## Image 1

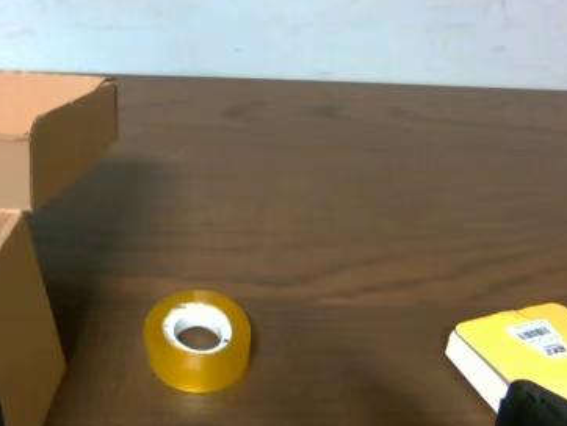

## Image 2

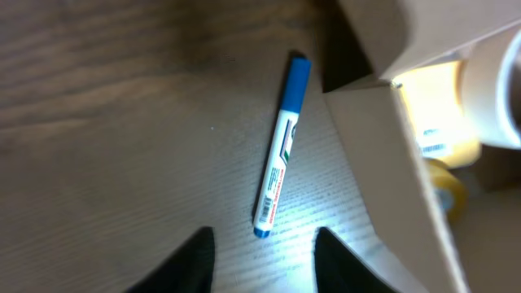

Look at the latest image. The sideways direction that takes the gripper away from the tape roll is left.
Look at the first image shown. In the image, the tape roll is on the left.
